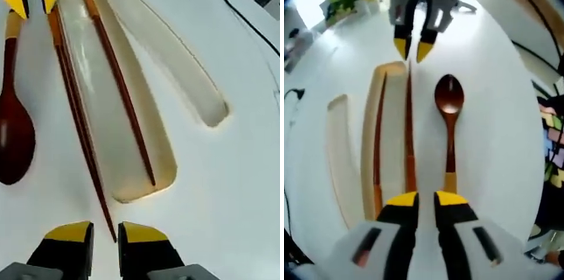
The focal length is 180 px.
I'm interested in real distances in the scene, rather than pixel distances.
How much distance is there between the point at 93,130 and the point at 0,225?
0.339ft

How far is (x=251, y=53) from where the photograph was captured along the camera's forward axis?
0.271 meters

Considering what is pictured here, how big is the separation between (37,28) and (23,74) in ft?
0.195

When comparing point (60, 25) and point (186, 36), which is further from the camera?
point (186, 36)

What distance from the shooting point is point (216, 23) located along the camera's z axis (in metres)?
0.253

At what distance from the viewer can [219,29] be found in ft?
0.818

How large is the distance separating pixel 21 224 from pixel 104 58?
0.155m

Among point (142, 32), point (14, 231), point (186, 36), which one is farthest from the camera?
point (186, 36)

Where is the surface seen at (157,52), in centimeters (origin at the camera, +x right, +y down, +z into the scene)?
(2.2, -9.2, 18.0)

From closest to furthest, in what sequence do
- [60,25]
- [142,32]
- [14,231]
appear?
[14,231], [60,25], [142,32]

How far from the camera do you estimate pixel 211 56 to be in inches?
8.42

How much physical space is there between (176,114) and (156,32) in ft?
0.336

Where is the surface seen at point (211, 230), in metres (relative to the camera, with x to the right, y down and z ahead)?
(0.073, 0.086, 0.156)

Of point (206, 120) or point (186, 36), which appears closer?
point (206, 120)

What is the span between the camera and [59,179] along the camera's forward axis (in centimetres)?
12.0

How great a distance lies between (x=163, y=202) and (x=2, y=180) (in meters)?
0.122

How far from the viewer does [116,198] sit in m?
0.132

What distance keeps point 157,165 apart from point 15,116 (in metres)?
0.113

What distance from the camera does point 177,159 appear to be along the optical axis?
0.158m

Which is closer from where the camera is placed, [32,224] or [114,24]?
[32,224]

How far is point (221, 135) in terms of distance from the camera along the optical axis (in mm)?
185

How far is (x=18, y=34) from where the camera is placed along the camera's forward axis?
12.8cm

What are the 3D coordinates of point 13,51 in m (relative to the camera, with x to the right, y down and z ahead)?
(-0.108, -0.081, 0.122)
